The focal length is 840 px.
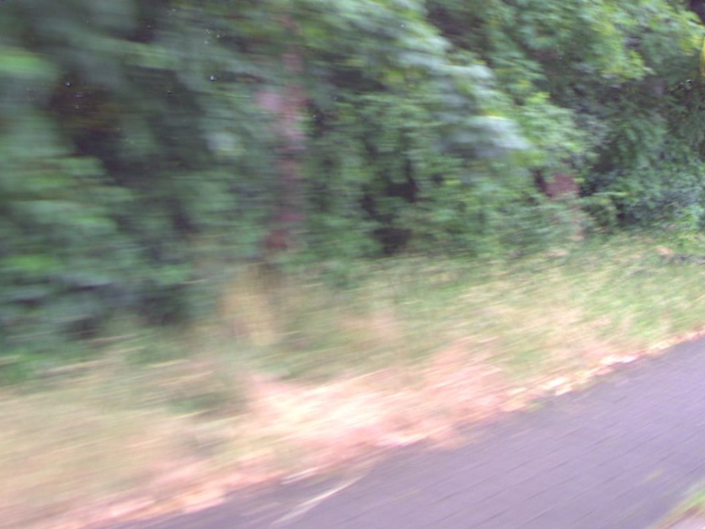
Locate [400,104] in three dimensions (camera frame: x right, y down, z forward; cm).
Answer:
(41, -136, 740)

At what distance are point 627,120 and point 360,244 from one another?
6449 millimetres

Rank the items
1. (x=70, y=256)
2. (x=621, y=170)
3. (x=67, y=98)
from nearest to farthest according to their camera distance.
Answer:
(x=70, y=256) < (x=67, y=98) < (x=621, y=170)

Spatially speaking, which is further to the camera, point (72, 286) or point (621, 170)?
point (621, 170)

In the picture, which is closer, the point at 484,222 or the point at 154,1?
the point at 154,1

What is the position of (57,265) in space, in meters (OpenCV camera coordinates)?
(-1.71, 0.02, 4.71)

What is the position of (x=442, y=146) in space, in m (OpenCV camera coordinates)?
(0.58, -0.76, 5.61)

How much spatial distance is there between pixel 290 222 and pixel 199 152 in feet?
3.67

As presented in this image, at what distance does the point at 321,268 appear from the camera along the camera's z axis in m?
6.79

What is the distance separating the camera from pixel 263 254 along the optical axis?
6.50 m

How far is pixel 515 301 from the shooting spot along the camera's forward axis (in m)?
6.96

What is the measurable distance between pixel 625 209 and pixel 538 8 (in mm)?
4710

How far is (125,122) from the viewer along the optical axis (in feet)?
16.5

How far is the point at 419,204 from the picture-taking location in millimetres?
7404

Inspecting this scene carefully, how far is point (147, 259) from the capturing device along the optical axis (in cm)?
580

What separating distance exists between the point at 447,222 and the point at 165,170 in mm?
2833

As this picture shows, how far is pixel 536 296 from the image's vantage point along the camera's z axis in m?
6.46

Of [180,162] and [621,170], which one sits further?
[621,170]

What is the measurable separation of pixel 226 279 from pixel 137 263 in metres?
0.87

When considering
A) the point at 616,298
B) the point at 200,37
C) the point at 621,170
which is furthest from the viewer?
the point at 621,170

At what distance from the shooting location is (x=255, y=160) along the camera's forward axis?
606 centimetres

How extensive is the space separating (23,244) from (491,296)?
3441 millimetres

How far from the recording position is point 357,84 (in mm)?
7304
